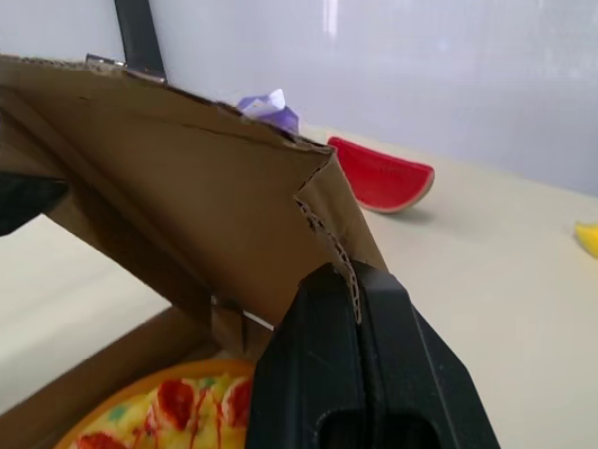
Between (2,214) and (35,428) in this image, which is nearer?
(2,214)

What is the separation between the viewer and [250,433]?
5.7cm

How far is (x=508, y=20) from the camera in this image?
2.102 feet

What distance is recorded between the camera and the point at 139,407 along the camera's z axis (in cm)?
23.8

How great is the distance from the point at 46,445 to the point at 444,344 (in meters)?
0.276

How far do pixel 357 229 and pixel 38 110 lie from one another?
0.454 ft

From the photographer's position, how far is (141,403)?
0.240m

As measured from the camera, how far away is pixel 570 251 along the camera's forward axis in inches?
16.47

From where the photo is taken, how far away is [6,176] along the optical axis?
18.5cm

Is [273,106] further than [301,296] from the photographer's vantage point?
Yes

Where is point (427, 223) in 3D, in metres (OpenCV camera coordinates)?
(0.137, -0.001, 0.467)

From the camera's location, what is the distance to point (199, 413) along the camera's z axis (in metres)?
0.236

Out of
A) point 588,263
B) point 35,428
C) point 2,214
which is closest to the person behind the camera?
point 2,214

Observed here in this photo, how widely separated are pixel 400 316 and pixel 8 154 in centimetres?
18.3

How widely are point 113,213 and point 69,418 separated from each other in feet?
0.462

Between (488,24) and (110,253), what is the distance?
65.9cm

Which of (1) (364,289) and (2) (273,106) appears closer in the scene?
(1) (364,289)

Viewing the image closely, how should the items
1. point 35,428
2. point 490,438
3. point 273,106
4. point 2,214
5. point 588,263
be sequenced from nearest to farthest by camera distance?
point 490,438
point 2,214
point 35,428
point 588,263
point 273,106

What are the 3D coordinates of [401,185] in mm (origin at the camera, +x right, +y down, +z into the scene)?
(104, -40, 447)

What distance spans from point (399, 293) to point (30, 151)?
174mm

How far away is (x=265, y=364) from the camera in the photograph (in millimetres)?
63

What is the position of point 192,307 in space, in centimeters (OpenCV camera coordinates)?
(-6.6, 5.1, 27.1)

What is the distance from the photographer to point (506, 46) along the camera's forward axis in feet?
2.153
